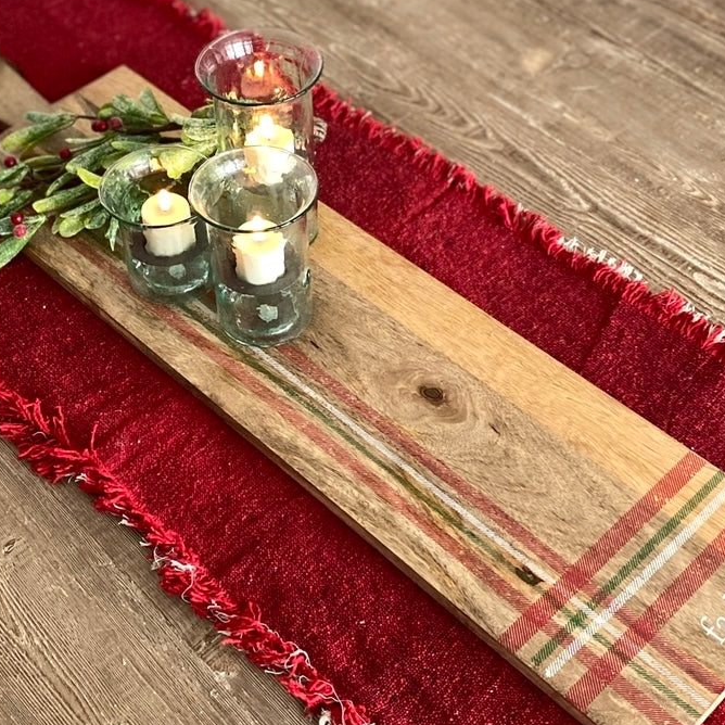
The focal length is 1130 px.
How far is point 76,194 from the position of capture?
1.15m

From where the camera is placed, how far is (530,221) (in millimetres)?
1186

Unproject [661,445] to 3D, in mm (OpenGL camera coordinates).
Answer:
(257, -71, -978)

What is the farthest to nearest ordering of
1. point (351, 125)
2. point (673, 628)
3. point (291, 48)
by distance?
point (351, 125), point (291, 48), point (673, 628)

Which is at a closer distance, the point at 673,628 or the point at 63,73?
the point at 673,628

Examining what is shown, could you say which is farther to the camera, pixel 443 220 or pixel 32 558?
pixel 443 220

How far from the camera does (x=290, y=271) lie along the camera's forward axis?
3.36ft

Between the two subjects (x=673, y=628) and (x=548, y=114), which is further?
(x=548, y=114)

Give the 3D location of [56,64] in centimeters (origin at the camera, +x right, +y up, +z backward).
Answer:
(-37, 36, -138)

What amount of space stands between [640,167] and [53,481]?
702mm

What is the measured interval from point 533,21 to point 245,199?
567 mm

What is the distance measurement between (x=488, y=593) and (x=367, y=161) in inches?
21.7

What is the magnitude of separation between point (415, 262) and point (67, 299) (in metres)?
0.35

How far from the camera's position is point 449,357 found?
1.04 metres

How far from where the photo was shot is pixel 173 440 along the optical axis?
3.37 feet

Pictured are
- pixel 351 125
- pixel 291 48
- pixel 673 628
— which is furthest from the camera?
pixel 351 125

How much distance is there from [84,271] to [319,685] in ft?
1.58

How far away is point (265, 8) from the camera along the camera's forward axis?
1.44m

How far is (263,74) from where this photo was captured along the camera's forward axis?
1.10 metres

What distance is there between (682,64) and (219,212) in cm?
65

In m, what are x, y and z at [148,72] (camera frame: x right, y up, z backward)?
(-0.26, 0.35, -1.36)

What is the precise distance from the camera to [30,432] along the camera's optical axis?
1031 mm

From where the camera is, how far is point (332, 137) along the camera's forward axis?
1.28 meters
